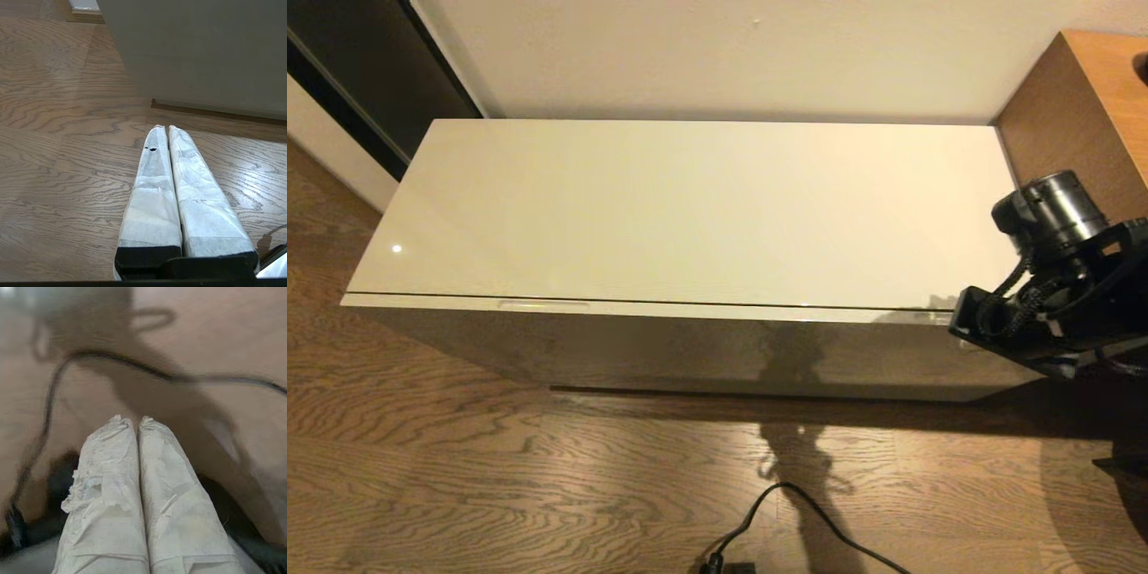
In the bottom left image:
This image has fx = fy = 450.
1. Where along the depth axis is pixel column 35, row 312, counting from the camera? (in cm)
About 70.8 centimetres from the camera.
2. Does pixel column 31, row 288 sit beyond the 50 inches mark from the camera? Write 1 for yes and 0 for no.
0
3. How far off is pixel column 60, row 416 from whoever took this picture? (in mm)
Its depth is about 791 millimetres.
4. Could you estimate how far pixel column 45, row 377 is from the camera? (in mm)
I'd estimate 758 millimetres.
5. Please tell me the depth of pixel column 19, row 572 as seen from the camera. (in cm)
I'd say 62.8 centimetres.
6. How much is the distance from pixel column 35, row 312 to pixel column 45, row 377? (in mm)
It comes to 109 millimetres.
